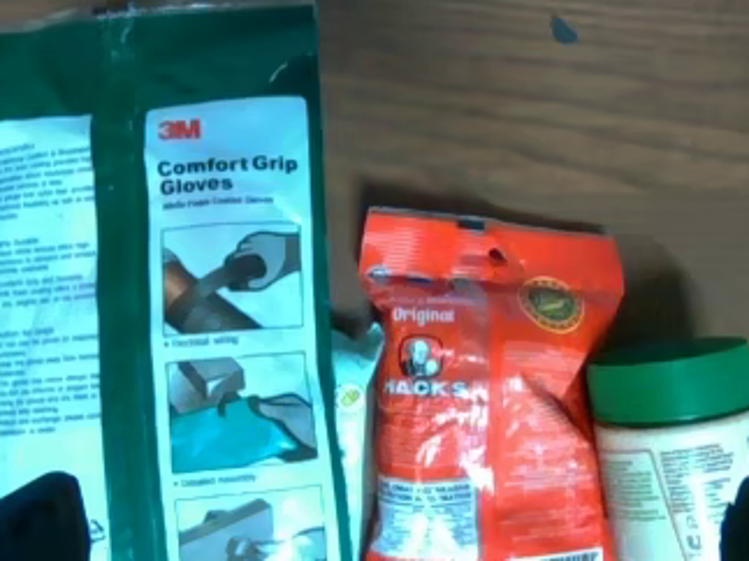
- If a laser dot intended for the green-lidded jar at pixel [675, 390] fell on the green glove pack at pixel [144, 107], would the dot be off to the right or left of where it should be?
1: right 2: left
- 2
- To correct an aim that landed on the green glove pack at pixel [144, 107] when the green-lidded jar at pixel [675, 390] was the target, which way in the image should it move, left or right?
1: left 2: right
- 2
